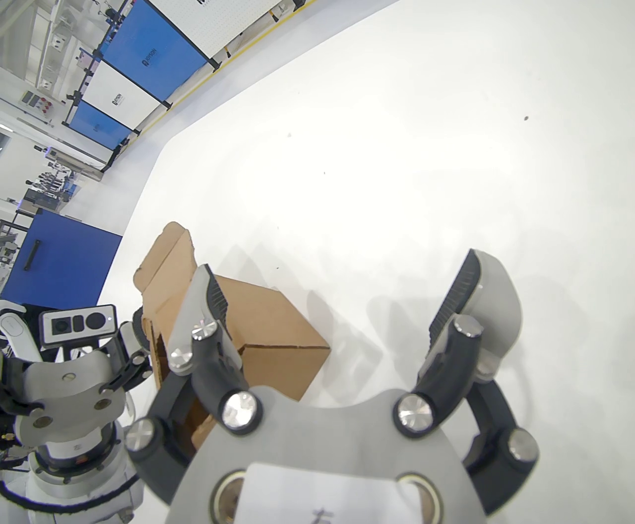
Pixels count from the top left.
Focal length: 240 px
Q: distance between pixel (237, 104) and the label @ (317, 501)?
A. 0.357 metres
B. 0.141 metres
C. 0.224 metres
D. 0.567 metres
D. 0.567 metres
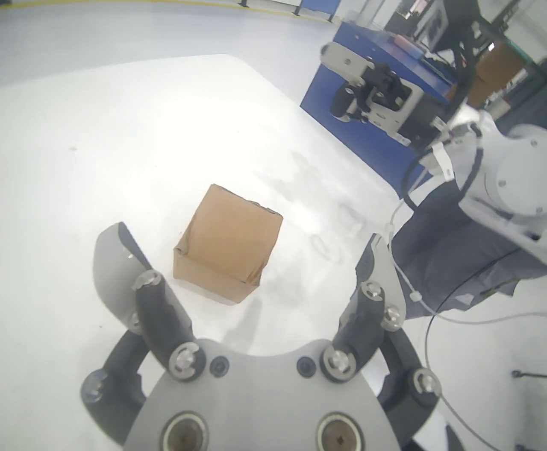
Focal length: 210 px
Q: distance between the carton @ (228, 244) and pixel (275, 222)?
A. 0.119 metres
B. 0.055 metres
B. 0.055 metres
